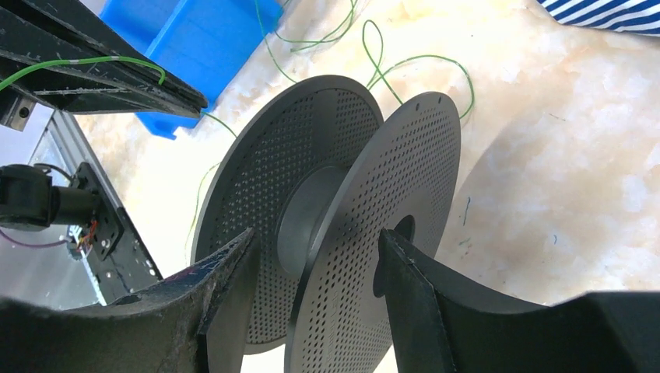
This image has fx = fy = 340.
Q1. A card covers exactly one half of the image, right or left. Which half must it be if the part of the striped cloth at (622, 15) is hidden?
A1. Right

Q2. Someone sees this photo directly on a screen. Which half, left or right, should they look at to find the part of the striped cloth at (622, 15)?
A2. Right

